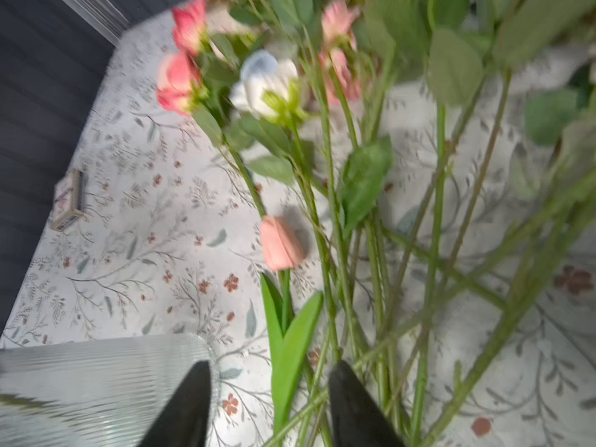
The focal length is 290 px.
1. Compare the spot at (x=521, y=105) with the spot at (x=221, y=409): which one is closer to the camera?
The spot at (x=521, y=105).
2. Compare the spot at (x=23, y=275) with the spot at (x=324, y=71): which one is closer to the camera?
The spot at (x=324, y=71).
3. Compare the spot at (x=6, y=50) with the spot at (x=224, y=416): which one is closer to the camera?
The spot at (x=224, y=416).
4. Depth estimate for the tulip at (x=278, y=243), please.
Around 0.231 metres.
5. From the camera, how far is the spot at (x=580, y=82)?
Around 0.187 metres.
6. How far is the spot at (x=324, y=71) located from the tulip at (x=278, y=243)?
Around 0.148 metres.
